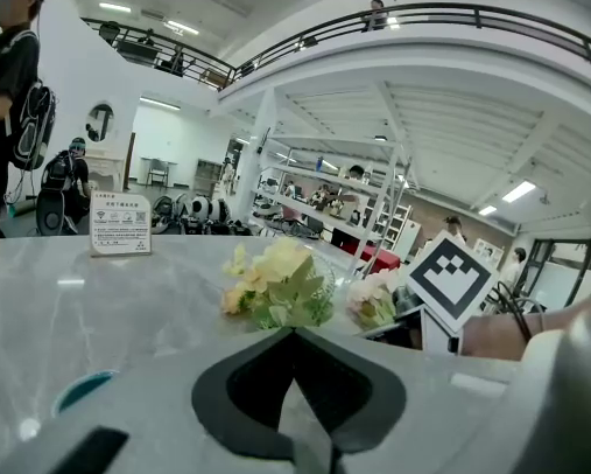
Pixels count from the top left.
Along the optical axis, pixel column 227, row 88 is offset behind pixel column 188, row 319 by 3.02 metres.
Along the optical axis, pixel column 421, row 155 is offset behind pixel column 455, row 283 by 3.19 metres.
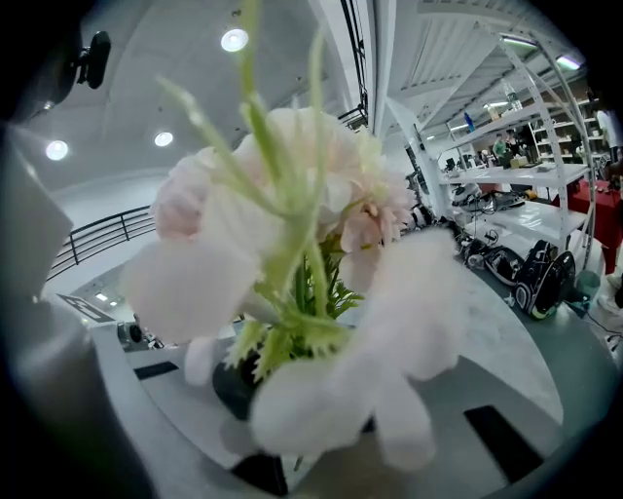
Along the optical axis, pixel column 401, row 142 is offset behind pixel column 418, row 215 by 2.00 metres.
